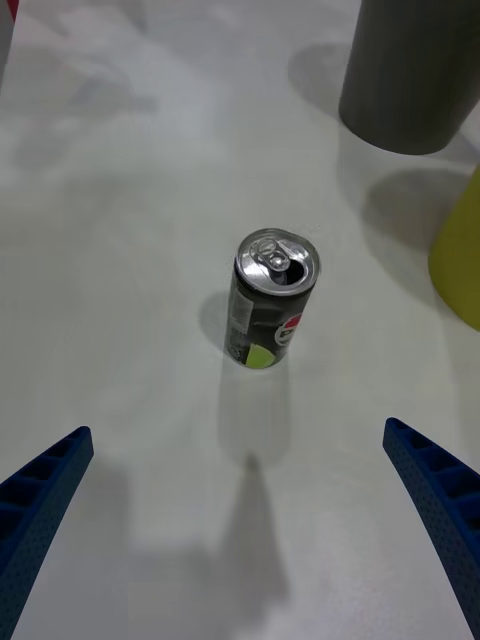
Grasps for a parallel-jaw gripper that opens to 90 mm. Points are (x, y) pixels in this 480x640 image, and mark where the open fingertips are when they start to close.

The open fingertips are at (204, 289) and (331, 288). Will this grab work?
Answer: Yes

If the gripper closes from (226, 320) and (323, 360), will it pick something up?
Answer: No

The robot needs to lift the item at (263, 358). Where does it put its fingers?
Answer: [[216, 274], [323, 305]]

